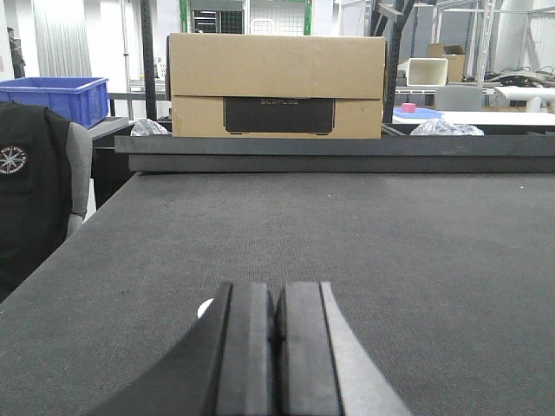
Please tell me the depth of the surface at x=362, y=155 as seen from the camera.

93 cm.

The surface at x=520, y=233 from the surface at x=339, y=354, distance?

64 cm.

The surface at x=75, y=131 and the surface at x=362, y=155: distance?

69 cm.

